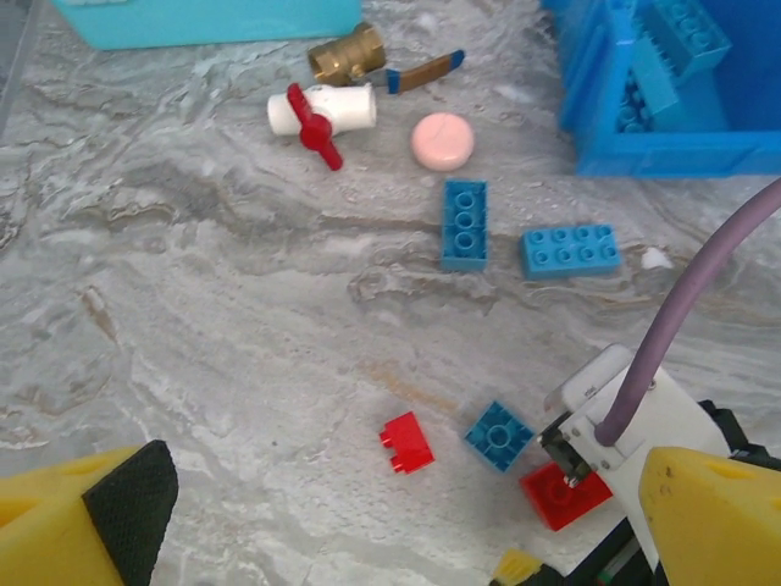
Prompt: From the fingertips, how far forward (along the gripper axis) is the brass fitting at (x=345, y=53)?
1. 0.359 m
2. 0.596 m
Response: 1. 0.359 m

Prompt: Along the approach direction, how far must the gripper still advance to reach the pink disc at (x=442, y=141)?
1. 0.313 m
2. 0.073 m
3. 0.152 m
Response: 1. 0.313 m

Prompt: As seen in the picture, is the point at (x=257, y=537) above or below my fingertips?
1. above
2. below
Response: 2. below

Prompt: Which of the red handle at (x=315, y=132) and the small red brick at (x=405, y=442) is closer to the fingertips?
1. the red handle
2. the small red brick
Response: 2. the small red brick

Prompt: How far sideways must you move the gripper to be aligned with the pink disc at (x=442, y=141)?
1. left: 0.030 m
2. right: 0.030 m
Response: 2. right: 0.030 m

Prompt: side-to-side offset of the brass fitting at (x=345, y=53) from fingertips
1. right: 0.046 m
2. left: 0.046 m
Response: 2. left: 0.046 m

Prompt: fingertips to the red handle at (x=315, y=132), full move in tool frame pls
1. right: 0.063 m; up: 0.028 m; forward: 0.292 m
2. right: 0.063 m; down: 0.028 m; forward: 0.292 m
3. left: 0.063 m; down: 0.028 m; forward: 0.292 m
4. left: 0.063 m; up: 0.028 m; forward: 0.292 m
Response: 4. left: 0.063 m; up: 0.028 m; forward: 0.292 m

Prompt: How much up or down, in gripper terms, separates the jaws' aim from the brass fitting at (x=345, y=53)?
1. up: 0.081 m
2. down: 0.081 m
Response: 1. up: 0.081 m

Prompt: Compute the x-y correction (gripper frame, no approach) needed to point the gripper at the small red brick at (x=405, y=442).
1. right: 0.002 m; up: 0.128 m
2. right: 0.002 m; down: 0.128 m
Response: 2. right: 0.002 m; down: 0.128 m

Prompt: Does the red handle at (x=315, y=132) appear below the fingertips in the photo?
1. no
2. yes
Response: 1. no

